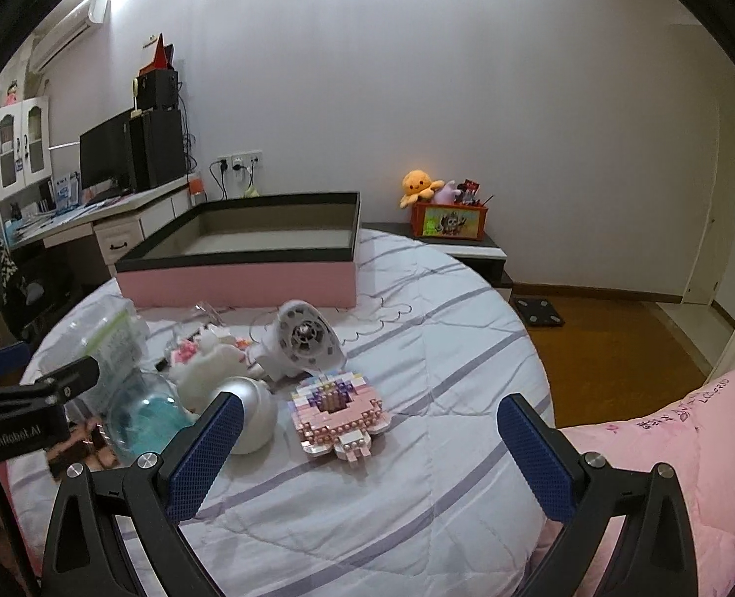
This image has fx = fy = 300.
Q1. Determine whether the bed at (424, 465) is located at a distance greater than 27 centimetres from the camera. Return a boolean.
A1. false

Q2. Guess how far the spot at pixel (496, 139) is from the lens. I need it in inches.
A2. Its depth is about 48.0 inches.

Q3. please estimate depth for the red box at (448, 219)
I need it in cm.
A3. Approximately 123.2 centimetres.

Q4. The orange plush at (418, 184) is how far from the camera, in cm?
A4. It's 120.0 centimetres away.

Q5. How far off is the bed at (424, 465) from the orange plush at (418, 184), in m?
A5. Somewhere around 1.214 metres.

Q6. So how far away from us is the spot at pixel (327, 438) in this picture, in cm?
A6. Estimated at 14.1 centimetres.

